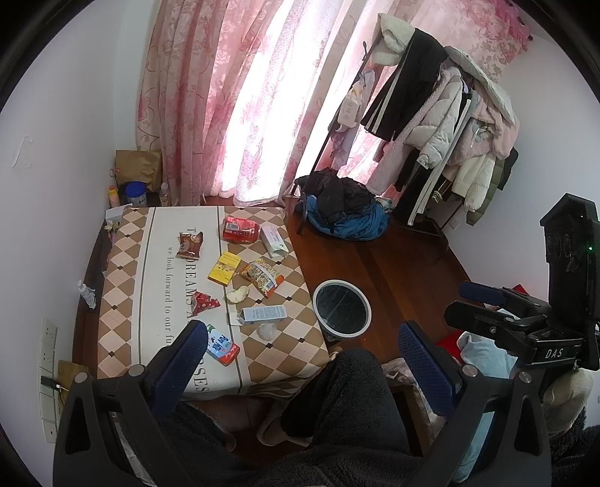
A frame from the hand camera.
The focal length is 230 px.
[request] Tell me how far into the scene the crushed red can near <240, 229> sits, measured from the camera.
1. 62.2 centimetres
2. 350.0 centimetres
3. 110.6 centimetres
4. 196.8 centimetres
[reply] 1. 62.2 centimetres
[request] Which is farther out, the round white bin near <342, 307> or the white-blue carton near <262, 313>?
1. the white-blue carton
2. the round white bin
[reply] 2. the round white bin
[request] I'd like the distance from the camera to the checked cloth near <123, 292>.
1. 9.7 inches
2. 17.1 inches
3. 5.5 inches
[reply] 2. 17.1 inches
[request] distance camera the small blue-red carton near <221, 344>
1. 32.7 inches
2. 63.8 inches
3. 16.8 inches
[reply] 3. 16.8 inches
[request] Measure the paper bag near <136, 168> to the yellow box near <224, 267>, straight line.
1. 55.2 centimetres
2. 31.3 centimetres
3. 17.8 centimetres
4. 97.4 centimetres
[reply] 4. 97.4 centimetres
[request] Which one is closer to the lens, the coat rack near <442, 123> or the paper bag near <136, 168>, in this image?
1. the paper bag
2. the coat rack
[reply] 2. the coat rack
